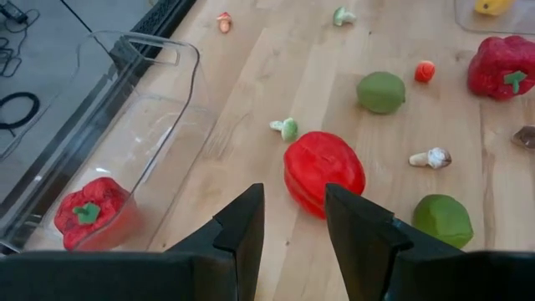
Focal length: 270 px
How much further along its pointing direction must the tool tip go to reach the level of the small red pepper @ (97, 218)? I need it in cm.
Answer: 11.8 cm
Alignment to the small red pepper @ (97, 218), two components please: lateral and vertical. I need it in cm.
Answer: left: 17.2 cm; down: 8.8 cm
